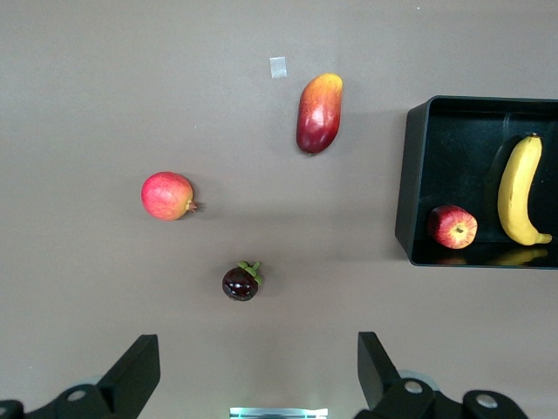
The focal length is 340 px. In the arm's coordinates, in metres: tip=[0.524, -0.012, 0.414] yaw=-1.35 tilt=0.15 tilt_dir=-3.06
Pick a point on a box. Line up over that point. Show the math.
Box: at (410, 188)
Spot straight below the gripper: (280, 191)
Error right in the image ~ 0.198 m
Error up in the image ~ 0.012 m
Image right, in the arm's axes = (cos(yaw), sin(yaw)) = (cos(-1.35), sin(-1.35)) = (0.219, -0.976)
Image up, in the arm's axes = (-sin(yaw), cos(yaw)) = (0.976, 0.219)
Move = error right * image right + error up * image up = 0.198 * (0.219, -0.976) + 0.012 * (0.976, 0.219) = (0.055, -0.191) m
Target = tip + move = (0.524, -0.012) + (0.055, -0.191) = (0.579, -0.203) m
Length of the move = sqrt(0.055**2 + (-0.191)**2) = 0.199 m
Lined up to begin with (within 0.02 m)? 0.199 >= 0.02, so no
